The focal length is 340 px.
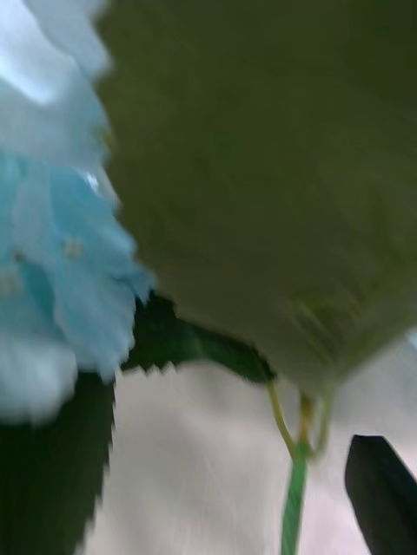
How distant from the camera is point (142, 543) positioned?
12.9 cm

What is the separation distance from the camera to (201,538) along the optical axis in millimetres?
125

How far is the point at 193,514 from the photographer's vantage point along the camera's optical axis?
0.13m

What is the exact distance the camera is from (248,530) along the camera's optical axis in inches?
4.80

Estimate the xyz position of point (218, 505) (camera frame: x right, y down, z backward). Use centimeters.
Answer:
(0.5, 8.4, -12.5)

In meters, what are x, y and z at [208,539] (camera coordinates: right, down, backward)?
(0.002, 0.096, -0.124)

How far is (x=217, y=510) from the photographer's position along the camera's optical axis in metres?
0.12

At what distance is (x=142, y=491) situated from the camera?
0.13 metres

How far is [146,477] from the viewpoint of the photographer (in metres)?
0.13

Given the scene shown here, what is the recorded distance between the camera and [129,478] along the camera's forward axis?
13.2 centimetres

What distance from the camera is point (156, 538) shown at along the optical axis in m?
0.13

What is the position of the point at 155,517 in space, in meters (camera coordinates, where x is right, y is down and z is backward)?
(-0.018, 0.091, -0.129)
